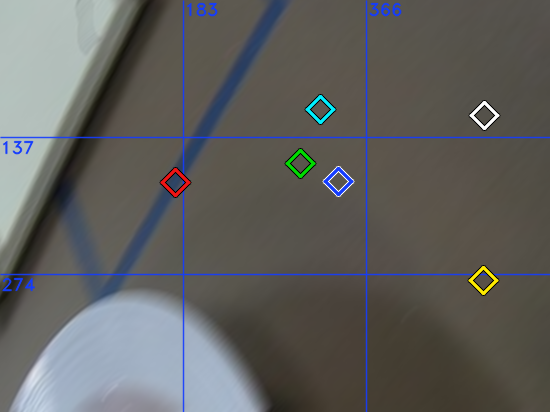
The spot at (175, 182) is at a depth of 0.340 meters.
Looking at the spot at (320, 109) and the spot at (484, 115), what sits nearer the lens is the spot at (484, 115).
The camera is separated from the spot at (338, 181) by 0.259 meters.
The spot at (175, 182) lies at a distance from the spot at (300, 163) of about 0.080 meters.
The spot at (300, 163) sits 0.276 meters from the camera.
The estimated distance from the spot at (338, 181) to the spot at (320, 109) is 0.028 meters.
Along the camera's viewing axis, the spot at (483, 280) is 0.207 meters out.
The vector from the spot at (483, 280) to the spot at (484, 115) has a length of 0.045 meters.
